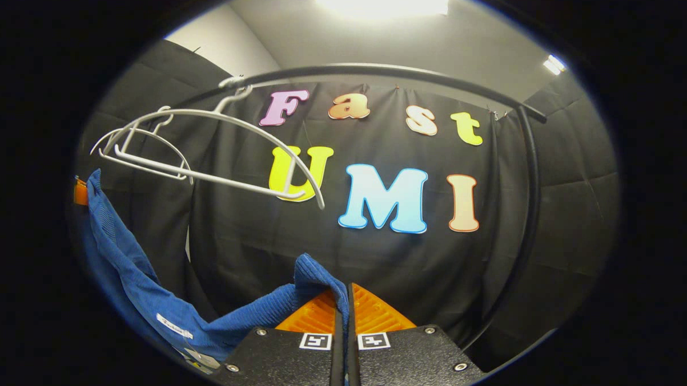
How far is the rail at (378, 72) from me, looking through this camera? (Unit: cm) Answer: Close to 16.9 cm.
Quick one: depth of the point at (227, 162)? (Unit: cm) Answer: Depth: 86.1 cm.
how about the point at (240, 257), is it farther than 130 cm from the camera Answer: nope
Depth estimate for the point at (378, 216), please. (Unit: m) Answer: It's about 0.694 m away.
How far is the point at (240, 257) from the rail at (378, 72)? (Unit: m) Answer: Just about 0.911 m.
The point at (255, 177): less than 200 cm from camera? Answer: yep
